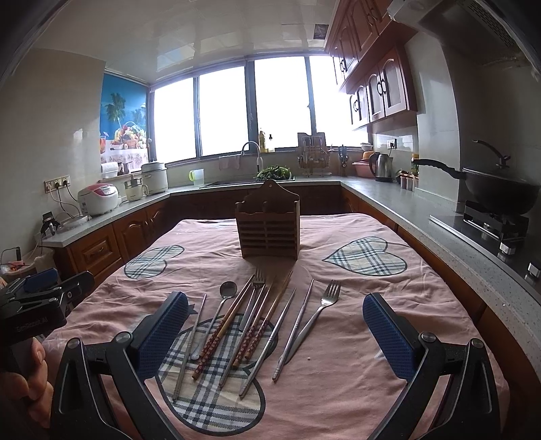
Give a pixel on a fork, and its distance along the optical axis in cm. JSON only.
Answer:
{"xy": [258, 278], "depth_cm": 41.7}

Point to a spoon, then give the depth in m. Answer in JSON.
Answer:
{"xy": [228, 290], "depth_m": 0.378}

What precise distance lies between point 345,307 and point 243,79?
249.3 centimetres

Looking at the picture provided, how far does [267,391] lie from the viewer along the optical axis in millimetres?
186

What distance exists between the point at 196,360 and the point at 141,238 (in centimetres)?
134.1

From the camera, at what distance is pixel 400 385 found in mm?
156

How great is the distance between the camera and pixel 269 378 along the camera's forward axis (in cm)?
20.4

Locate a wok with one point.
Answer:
[500,192]

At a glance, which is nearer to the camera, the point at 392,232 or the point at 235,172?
the point at 392,232

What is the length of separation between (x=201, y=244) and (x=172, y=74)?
2588mm

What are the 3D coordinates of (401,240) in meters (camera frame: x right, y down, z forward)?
(0.364, 0.023, 0.521)

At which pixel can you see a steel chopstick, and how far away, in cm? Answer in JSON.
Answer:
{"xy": [189, 346], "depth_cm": 25.1}

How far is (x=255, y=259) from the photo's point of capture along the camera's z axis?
0.504m

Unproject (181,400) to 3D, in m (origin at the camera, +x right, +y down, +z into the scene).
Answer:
(-0.108, 0.194, 0.163)

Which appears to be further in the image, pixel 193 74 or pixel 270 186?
pixel 193 74

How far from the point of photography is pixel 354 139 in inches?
78.68

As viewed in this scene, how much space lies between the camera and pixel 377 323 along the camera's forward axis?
9.0 cm

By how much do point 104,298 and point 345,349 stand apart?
0.486 metres

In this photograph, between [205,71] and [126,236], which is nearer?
[126,236]

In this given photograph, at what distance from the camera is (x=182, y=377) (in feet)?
0.644

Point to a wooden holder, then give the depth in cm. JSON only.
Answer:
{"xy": [268, 230], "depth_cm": 48.4}

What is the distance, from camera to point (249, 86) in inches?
75.12
